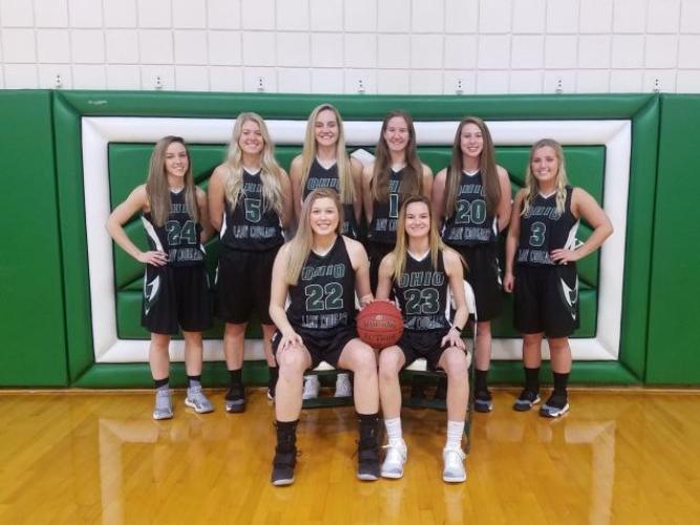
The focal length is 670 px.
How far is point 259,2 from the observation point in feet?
12.1

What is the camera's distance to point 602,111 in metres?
3.63

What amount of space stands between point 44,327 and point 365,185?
196cm

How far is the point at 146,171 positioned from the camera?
3654 millimetres

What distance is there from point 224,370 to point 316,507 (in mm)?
1534

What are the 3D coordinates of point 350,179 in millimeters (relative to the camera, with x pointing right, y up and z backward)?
(0, 416, -3344)

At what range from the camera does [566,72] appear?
3770 millimetres

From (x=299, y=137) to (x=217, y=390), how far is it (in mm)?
1507

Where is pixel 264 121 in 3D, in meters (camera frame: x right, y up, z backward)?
(-0.46, 0.77, -3.65)

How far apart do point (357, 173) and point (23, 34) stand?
6.66ft

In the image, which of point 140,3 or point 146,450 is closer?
point 146,450

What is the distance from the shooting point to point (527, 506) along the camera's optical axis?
2457 millimetres

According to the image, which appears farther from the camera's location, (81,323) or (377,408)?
(81,323)

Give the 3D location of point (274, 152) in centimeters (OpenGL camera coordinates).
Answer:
(-40, 59, -358)

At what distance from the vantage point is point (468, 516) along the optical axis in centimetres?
239

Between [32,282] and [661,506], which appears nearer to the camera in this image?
[661,506]

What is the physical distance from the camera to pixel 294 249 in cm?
290

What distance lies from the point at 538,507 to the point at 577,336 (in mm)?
1556

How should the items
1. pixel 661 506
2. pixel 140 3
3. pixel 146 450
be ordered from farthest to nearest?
pixel 140 3
pixel 146 450
pixel 661 506

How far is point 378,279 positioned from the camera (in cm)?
319

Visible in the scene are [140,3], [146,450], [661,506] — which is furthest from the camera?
[140,3]

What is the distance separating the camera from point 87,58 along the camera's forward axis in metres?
3.74

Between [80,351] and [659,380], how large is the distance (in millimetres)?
3263
